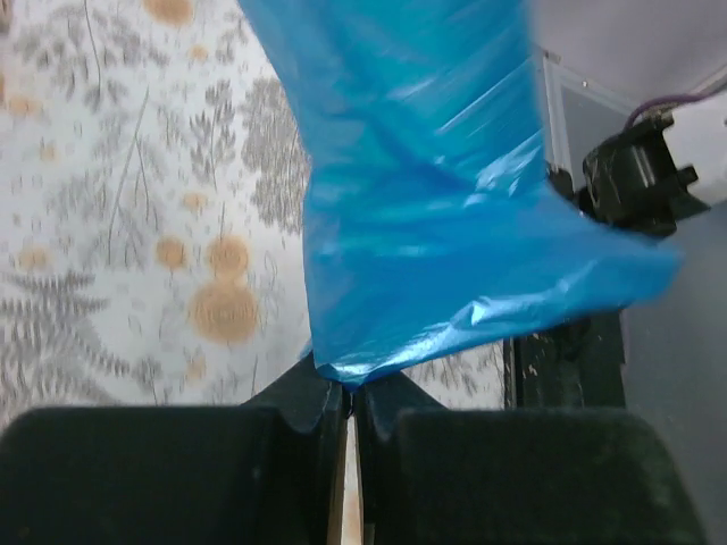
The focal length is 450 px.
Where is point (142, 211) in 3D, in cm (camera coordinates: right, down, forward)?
(-14.9, -4.6, 31.2)

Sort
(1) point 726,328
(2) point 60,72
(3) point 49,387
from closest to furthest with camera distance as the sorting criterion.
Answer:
(3) point 49,387 → (2) point 60,72 → (1) point 726,328

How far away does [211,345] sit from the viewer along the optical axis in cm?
29.7

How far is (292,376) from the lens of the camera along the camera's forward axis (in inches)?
3.69

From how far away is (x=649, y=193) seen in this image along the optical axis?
13.02 inches

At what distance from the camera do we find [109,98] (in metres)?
0.33

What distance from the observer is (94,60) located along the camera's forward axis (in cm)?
34.1

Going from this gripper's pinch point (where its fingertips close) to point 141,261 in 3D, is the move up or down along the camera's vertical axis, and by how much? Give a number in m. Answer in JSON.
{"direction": "up", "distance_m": 0.028}

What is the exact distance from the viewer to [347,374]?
3.67 inches

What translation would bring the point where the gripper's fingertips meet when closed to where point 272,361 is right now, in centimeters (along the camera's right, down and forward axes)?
(-5.6, 4.1, 15.9)

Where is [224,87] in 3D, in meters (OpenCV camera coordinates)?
(-0.111, -0.161, 0.377)

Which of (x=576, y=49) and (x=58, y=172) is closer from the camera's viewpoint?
(x=58, y=172)

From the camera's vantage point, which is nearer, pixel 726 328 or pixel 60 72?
pixel 60 72

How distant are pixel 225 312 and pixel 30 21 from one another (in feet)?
0.88

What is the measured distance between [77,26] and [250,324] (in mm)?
273

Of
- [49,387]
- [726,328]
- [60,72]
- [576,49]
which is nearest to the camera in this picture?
[49,387]

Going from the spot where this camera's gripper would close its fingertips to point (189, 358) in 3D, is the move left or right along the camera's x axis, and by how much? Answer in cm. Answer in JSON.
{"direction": "left", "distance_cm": 10.6}

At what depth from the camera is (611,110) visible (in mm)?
607

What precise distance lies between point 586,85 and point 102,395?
2.189 feet

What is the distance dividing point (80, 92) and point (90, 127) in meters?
0.03

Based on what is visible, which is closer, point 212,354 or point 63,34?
point 212,354

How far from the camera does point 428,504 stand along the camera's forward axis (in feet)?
0.10

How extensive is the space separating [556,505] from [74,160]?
1.183 ft

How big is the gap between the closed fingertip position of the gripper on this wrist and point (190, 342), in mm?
181

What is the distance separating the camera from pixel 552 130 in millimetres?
537

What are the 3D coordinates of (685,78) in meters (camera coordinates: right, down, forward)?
(0.454, -0.271, 0.603)

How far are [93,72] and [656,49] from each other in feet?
2.14
